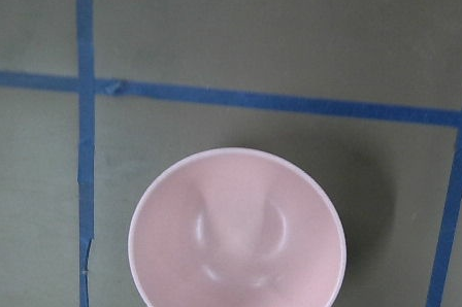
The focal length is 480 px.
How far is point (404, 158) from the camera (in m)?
0.297
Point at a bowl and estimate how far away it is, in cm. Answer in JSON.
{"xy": [238, 250], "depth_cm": 31.6}
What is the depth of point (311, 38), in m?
0.281
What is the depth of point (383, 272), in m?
0.318
